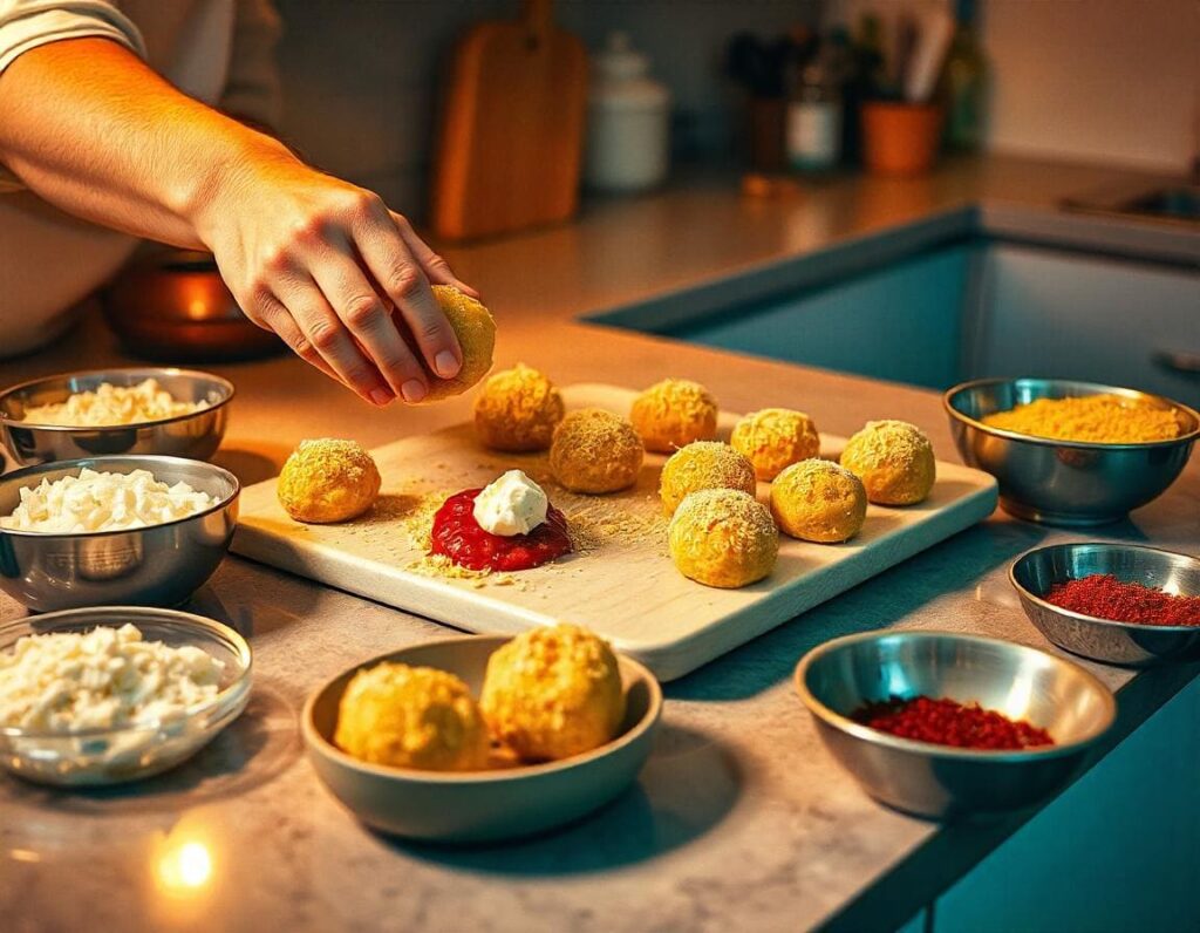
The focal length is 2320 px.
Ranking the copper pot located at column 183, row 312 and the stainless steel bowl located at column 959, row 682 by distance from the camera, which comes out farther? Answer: The copper pot.
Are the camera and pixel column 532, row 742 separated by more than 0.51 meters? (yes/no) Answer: Yes.
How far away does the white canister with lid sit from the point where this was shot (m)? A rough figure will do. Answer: 2.3 meters.
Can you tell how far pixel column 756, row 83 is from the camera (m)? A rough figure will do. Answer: 2.4 meters.
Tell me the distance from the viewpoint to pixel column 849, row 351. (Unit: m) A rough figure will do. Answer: 2.1 meters.
